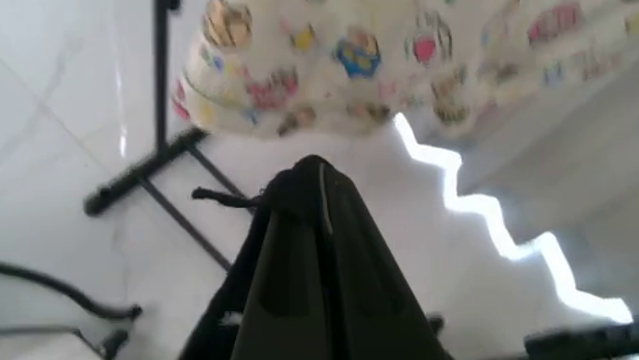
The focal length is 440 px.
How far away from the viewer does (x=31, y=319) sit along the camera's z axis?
2.533ft

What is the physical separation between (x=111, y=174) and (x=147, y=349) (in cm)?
38.4

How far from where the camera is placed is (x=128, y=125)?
38.82 inches

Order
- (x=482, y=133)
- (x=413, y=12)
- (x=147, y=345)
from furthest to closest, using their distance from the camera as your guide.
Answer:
(x=482, y=133)
(x=147, y=345)
(x=413, y=12)

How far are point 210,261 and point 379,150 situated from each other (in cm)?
50.6

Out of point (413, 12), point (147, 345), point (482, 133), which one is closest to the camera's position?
point (413, 12)

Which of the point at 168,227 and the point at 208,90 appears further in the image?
the point at 168,227

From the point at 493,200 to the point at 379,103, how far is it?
81.5cm

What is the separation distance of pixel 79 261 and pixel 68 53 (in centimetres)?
51.7

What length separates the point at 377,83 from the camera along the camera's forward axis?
1.313ft

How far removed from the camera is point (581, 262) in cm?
108.4

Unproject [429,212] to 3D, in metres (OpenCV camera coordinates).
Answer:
(0.270, 0.081, 1.118)

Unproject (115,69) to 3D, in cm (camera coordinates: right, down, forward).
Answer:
(-49.6, -26.9, 103.0)

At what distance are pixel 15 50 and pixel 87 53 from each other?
0.529ft

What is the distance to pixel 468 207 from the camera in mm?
1153

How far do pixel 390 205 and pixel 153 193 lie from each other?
1.839 feet

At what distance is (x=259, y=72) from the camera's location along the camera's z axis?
0.343m

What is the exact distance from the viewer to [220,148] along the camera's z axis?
1043 mm

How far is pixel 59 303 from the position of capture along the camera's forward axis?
79.6 centimetres

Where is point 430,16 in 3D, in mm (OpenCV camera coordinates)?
(82, -122, 339)

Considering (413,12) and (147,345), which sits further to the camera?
(147,345)

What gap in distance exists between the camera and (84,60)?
1.017m

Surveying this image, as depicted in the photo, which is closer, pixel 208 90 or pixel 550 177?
pixel 208 90
